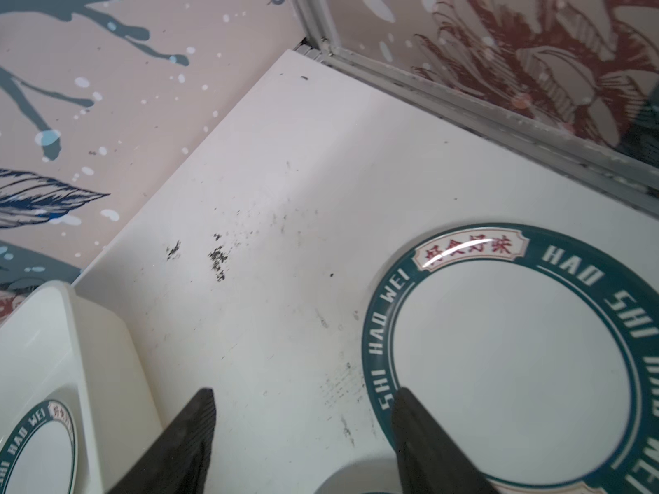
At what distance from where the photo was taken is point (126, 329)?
332 millimetres

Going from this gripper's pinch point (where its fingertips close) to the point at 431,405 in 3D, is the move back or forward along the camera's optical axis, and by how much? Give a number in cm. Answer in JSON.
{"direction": "forward", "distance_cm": 11.7}

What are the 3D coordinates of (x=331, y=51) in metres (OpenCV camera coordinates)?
(0.002, -0.312, 0.470)

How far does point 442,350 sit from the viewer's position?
0.222 metres

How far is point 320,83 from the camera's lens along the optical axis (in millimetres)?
389

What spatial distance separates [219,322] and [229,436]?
10.5 centimetres

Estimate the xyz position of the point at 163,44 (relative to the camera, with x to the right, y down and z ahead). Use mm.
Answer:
(-233, -265, 363)

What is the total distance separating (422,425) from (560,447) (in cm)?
16.7

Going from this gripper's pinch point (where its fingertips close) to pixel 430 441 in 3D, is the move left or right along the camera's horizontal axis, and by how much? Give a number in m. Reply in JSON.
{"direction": "right", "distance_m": 0.035}

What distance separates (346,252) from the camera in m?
0.280

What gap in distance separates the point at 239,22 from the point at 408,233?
39.6 centimetres

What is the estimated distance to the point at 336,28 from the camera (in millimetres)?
445

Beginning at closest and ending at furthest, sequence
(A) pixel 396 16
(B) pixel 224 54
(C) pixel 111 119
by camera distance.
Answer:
1. (A) pixel 396 16
2. (C) pixel 111 119
3. (B) pixel 224 54

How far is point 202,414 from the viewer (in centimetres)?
7.9

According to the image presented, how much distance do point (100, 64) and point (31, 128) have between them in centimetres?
12.2

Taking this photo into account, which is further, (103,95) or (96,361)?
(103,95)

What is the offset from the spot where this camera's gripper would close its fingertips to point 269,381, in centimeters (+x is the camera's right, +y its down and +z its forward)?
(-4.7, 6.9, 16.4)

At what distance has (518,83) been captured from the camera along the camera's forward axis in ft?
0.938

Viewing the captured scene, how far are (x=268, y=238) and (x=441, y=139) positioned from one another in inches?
8.18

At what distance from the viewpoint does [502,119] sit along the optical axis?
0.322m

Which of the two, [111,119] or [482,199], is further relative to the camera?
[111,119]

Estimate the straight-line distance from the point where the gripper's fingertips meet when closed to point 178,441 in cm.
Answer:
3.9

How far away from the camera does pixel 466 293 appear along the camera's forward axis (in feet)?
0.755

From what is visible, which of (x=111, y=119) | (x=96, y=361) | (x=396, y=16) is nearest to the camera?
(x=96, y=361)

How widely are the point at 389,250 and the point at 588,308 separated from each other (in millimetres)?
136

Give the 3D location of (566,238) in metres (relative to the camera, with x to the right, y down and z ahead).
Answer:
(0.161, -0.005, 0.207)

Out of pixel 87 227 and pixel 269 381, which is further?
pixel 87 227
